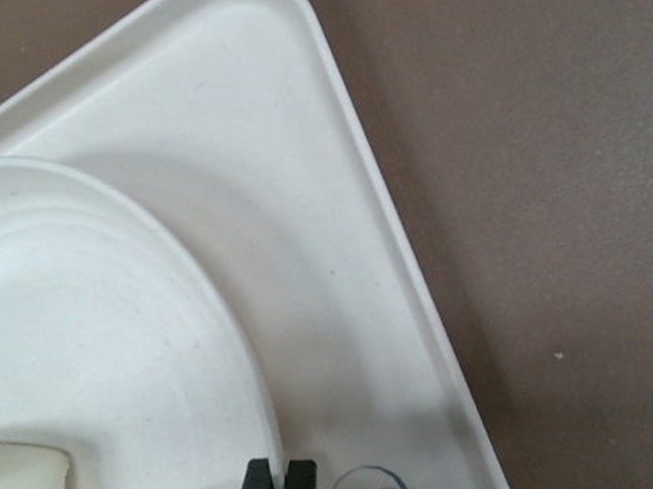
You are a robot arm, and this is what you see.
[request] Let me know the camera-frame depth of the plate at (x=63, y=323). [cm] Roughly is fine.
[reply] roughly 19 centimetres
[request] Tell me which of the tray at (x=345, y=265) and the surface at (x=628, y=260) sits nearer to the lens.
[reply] the surface at (x=628, y=260)
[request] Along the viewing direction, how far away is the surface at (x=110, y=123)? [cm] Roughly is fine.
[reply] roughly 20 centimetres
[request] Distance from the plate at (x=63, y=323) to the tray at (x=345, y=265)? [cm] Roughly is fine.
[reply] roughly 10 centimetres
